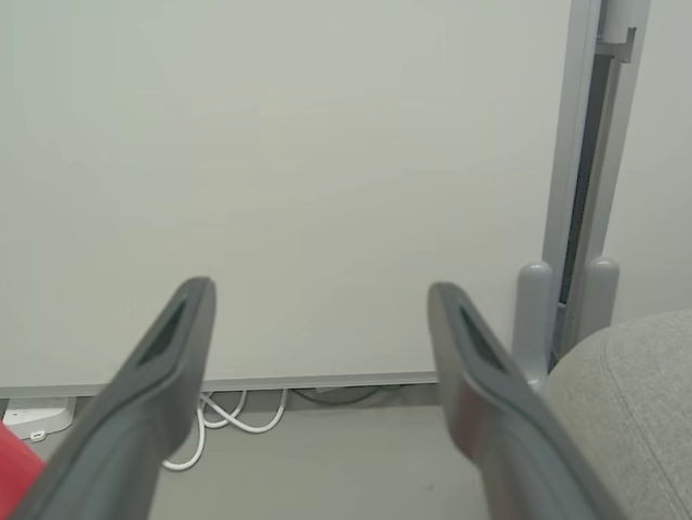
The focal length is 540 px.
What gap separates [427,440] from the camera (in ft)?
2.376

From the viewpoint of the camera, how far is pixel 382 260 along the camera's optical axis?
0.651 metres

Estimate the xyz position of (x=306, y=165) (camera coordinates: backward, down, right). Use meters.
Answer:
(-0.597, -0.105, -0.045)

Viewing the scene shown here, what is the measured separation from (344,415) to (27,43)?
60.5 centimetres

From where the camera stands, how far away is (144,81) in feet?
1.816

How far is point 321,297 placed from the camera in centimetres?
67.6

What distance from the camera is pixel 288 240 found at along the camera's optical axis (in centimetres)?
63.9

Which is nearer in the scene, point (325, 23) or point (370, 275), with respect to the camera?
point (325, 23)

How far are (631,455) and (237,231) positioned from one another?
0.469 meters

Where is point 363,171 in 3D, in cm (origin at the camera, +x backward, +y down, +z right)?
(-60.0, -9.9, 1.8)

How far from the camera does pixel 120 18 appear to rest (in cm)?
52.6

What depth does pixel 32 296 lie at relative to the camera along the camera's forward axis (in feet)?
2.210

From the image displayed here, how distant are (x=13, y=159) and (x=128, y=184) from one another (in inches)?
5.19

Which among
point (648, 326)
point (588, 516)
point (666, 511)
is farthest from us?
point (648, 326)

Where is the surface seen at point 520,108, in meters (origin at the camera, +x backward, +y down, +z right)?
(-0.570, -0.159, 0.183)

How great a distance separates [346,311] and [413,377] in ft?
0.463

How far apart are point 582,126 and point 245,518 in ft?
1.941

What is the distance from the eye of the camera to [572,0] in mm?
523

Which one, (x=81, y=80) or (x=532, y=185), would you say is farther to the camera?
(x=532, y=185)

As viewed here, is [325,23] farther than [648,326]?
Yes

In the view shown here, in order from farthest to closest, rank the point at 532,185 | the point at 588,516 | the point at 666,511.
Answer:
the point at 532,185, the point at 666,511, the point at 588,516

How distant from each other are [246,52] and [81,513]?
0.543 m

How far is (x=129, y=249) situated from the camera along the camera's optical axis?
64.3 centimetres
